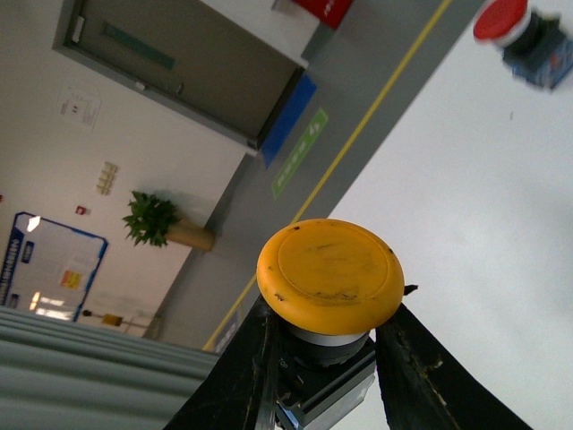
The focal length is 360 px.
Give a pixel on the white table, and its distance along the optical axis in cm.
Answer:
(474, 224), 29.6 cm

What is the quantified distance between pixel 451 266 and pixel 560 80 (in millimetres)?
166

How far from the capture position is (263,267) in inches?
3.30

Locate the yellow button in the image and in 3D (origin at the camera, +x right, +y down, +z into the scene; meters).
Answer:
(330, 273), at (0.010, 0.013, 0.083)

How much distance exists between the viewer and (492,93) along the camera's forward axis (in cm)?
32.7

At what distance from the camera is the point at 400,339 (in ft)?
0.242

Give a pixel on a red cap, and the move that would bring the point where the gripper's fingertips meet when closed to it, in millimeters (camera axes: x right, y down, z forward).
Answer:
(501,18), offset (141, -162, 144)

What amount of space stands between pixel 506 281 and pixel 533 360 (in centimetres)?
5.5

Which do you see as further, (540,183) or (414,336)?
(540,183)

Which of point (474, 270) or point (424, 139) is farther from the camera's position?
point (424, 139)

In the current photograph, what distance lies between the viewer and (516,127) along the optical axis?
29.2 centimetres

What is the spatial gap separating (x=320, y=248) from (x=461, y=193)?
276 mm

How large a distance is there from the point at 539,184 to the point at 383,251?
23.8cm

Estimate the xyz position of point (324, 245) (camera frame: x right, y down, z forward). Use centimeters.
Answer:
(0.9, 0.6, 8.9)

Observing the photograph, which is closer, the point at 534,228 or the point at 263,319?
the point at 263,319

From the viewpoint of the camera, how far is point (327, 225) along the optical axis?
0.094 m

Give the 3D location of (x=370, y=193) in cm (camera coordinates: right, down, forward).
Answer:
(10.4, -3.1, 44.4)

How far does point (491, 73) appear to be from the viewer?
33.6 cm

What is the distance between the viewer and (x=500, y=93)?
1.048 ft

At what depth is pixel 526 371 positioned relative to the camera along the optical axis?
0.224 metres
